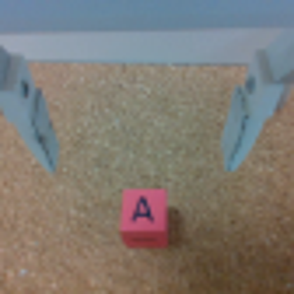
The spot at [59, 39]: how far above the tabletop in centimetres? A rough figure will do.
2 centimetres

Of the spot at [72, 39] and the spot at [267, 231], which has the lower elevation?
The spot at [267, 231]

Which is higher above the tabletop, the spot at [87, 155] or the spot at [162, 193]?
The spot at [162, 193]

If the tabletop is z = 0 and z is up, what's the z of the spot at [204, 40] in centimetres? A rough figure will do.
2 centimetres

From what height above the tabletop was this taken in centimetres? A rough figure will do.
29 centimetres

